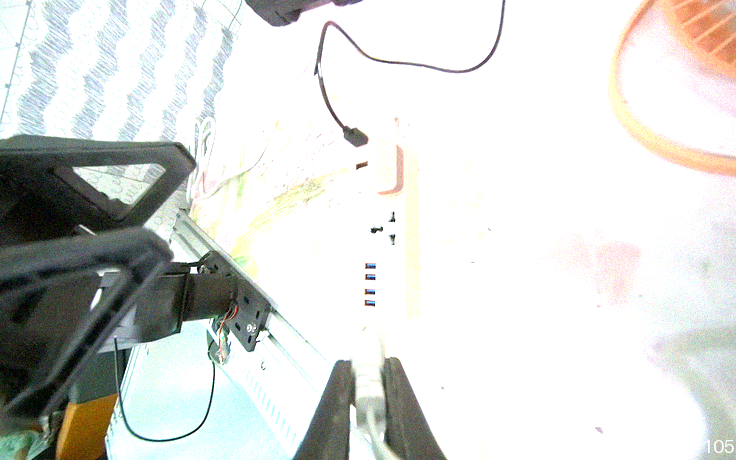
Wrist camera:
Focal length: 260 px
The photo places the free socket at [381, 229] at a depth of 24 cm.
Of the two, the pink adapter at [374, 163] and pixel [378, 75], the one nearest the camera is the pink adapter at [374, 163].
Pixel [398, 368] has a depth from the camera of 9 cm.
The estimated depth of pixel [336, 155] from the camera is 33 cm.
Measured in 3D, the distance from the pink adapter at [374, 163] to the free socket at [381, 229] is 7 cm.
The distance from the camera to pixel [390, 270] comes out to 23 cm.
